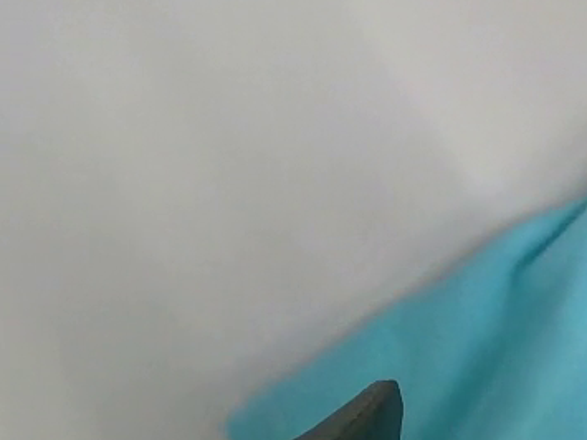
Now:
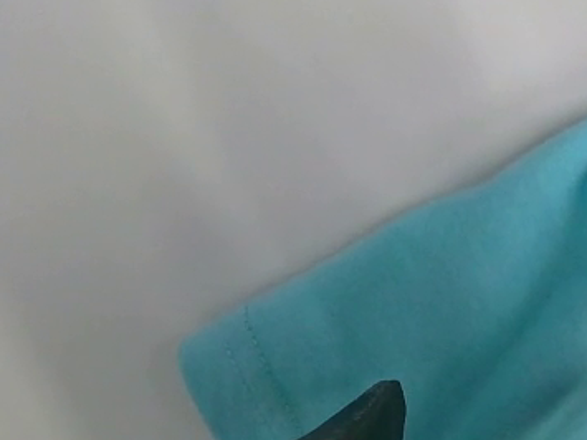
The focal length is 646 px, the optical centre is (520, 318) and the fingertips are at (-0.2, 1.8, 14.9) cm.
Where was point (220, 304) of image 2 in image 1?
[254, 386]
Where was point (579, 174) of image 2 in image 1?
[510, 267]
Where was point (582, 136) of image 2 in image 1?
[510, 239]
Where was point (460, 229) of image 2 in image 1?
[428, 314]
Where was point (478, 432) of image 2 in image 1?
out of view
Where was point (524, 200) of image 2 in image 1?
[473, 290]
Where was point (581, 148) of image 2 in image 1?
[509, 247]
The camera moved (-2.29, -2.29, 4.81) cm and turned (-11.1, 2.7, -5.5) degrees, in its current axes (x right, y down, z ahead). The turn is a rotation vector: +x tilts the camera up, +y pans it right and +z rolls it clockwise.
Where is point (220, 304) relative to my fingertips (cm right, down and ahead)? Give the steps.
Same point in image 1: (254, 386)
Lens distortion: small
Corrected for the turn = (254, 386) rotated by (11.1, -2.7, 5.5) degrees = (218, 233)
Parallax in y = 233 - 304 = -71 px
Pixels from centre = 233 - 318 = -85 px
Depth = (focal length × move down - pixels from centre × move ahead) / parallax = (646 × (-2.29) - (-85) × 4.81) / (-71) = (-1479.34 - (-408.85)) / (-71) = -1070.49 / (-71) = 15.1 cm
Right of the camera = (x - centre x) × depth / focal length = (220 - 520) × 15.1 / 646 = -7.0 cm
Down from the camera = (y - centre y) × depth / focal length = (304 - 318) × 15.1 / 646 = -0.3 cm
Offset = (right, down, depth) - fingertips = (-7.0, -0.3, 15.1) - (-0.2, 1.8, 14.9) = (-6.8, -2.1, 0.2) cm
Would closing now pinch that exact spot? no
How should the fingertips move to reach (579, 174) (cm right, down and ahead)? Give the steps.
Same point in image 1: (510, 267)
Lens distortion: small
Corrected for the turn = (510, 267) rotated by (11.1, -2.7, 5.5) degrees = (490, 135)
Parallax in x = 490 - 579 = -89 px
Pixels from centre = 490 - 520 = -30 px
Depth = (focal length × move right - pixels from centre × move ahead) / parallax = (646 × (-2.29) - (-30) × 4.81) / (-89) = (-1479.34 - (-144.3)) / (-89) = -1335.04 / (-89) = 15.0 cm
Right of the camera = (x - centre x) × depth / focal length = (579 - 520) × 15.0 / 646 = 1.4 cm
Down from the camera = (y - centre y) × depth / focal length = (174 - 318) × 15.0 / 646 = -3.3 cm
Offset = (right, down, depth) - fingertips = (1.4, -3.3, 15.0) - (-0.2, 1.8, 14.9) = (1.6, -5.1, 0.1) cm
Would closing now pinch that exact spot? no
